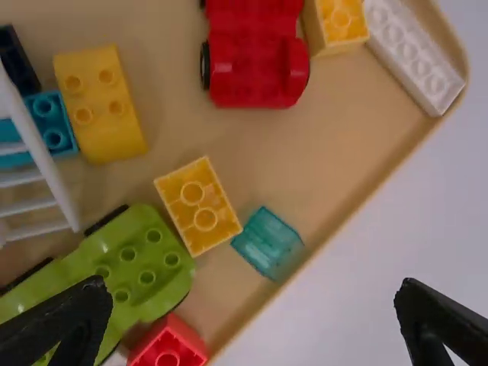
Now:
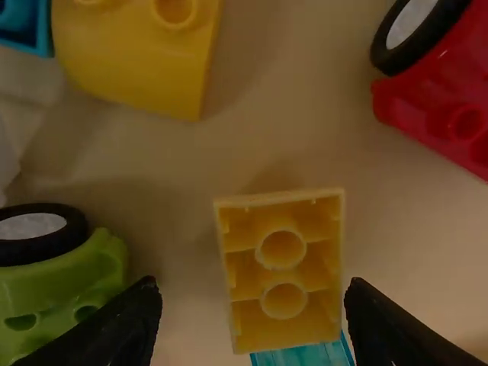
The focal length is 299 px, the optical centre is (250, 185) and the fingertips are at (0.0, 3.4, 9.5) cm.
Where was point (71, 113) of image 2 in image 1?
[93, 177]
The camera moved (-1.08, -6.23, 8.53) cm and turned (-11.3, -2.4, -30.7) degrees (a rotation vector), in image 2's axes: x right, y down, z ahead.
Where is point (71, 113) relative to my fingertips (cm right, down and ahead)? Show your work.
Same point in image 1: (93, 177)
Lens distortion: small
With the camera's turn undone = (93, 177) rotated by (11.3, 2.4, 30.7) degrees = (143, 41)
Disparity in x = 143 - 71 = 72 px
Pixels from centre = 143 - 250 = -107 px
Depth = (focal length * move right - pixels from centre * move ahead) / disparity = (299 * (-1.08) - (-107) * 8.53) / 72 = (-322.92 - (-912.71)) / 72 = 589.79 / 72 = 8.2 cm
Right of the camera = (x - centre x) * depth / focal length = (71 - 250) * 8.2 / 299 = -4.9 cm
Down from the camera = (y - centre y) * depth / focal length = (113 - 185) * 8.2 / 299 = -2.0 cm
Offset = (right, down, depth) - fingertips = (-4.9, -2.0, 8.2) - (0.0, 3.4, 9.5) = (-4.9, -5.4, -1.3) cm
Between the fingers? no
